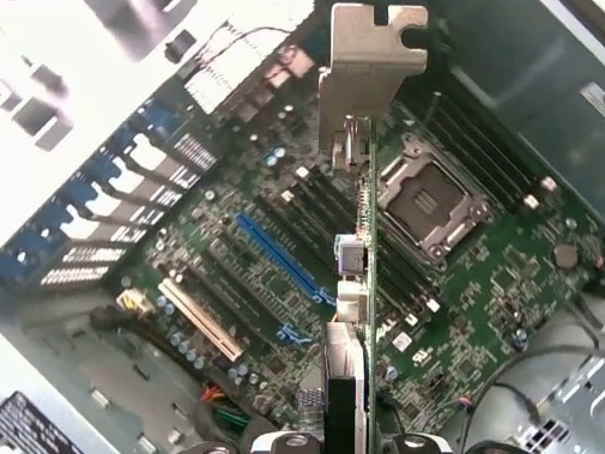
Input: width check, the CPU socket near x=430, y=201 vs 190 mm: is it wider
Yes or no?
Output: No.
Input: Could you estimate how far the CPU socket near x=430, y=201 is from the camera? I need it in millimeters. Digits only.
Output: 388
